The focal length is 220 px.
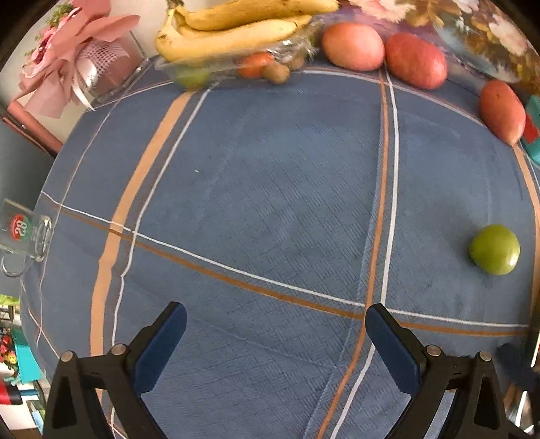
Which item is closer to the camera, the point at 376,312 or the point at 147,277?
the point at 376,312

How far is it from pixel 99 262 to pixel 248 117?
0.667 ft

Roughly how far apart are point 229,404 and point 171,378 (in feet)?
0.162

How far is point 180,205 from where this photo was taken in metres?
0.164

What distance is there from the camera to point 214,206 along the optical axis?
15.8 centimetres

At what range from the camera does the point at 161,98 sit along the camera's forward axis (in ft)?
0.775

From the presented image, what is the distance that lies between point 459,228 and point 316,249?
116mm

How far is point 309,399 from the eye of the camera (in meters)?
0.100

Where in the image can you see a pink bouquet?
(70, 59)

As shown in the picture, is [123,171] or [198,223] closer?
[198,223]

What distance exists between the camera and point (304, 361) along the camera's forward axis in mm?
111

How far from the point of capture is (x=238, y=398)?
107 mm

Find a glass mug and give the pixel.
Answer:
(22, 232)

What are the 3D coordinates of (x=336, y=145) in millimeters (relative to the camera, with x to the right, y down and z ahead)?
(52, -59, 157)

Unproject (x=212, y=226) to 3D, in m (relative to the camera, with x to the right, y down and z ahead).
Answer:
(-0.042, 0.005, 0.152)

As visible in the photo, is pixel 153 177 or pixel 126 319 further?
pixel 153 177

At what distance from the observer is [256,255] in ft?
0.458

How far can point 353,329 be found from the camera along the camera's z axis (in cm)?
11.3

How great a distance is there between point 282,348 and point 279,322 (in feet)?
0.057
